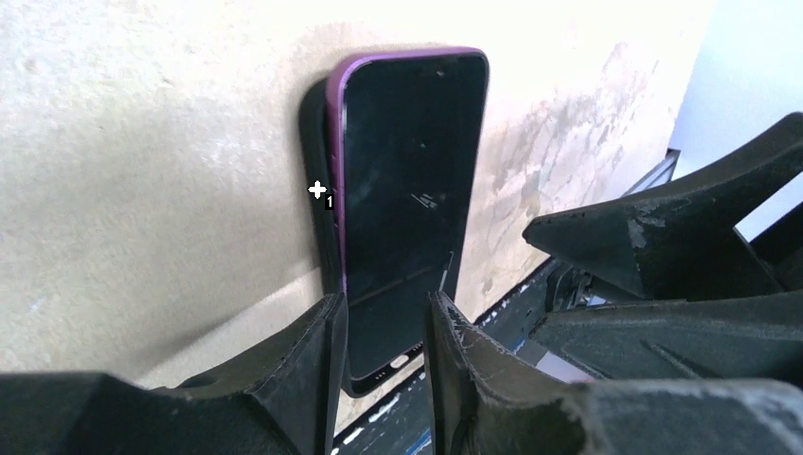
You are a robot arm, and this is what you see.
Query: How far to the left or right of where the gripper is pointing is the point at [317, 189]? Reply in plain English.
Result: Roughly 2.4 cm to the left for the point at [317, 189].
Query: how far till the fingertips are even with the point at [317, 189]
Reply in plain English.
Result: The point at [317, 189]: 2.7 cm.
